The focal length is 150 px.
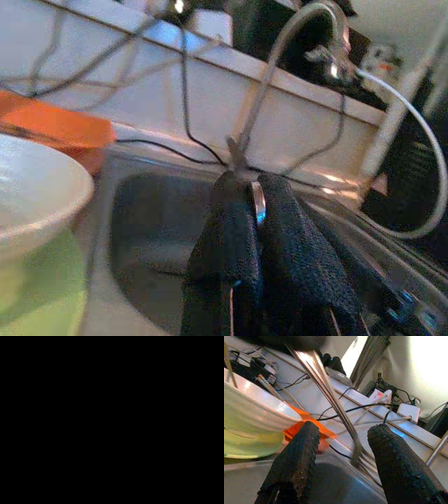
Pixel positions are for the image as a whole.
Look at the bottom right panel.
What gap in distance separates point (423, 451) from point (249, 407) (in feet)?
1.674

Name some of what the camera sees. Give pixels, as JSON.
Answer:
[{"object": "metal fork", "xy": [327, 393]}]

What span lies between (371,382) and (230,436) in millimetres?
566

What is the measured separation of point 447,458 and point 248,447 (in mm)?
542

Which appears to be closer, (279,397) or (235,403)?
(235,403)

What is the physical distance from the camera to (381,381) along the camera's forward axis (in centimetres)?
62.5

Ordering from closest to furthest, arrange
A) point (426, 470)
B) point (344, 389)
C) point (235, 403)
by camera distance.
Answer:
point (426, 470)
point (235, 403)
point (344, 389)

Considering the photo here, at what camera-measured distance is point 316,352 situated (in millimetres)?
78

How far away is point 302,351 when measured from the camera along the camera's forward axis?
70 millimetres

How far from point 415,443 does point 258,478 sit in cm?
47.9

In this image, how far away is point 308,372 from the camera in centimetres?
8.6

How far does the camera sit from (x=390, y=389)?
22.86 inches

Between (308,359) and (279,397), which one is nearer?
(308,359)

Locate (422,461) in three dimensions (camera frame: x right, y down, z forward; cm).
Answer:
(4.0, 1.9, 6.8)

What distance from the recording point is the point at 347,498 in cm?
42.9

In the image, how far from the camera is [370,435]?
0.099 meters

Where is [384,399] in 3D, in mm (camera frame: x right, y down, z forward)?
(179, -75, 545)

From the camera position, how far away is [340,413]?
112mm
